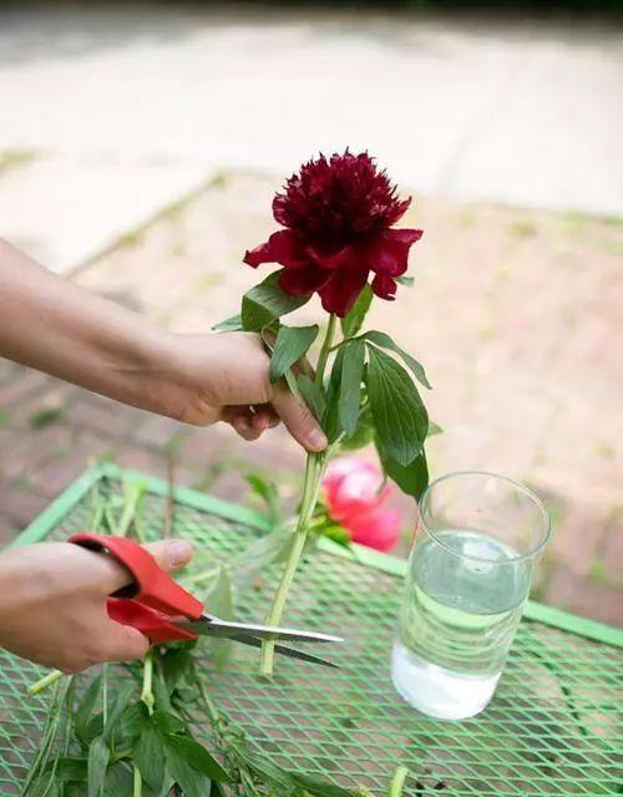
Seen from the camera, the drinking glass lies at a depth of 98.1 cm.
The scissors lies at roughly 95.7 cm from the camera.
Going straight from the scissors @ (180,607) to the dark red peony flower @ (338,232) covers 28.9 cm.
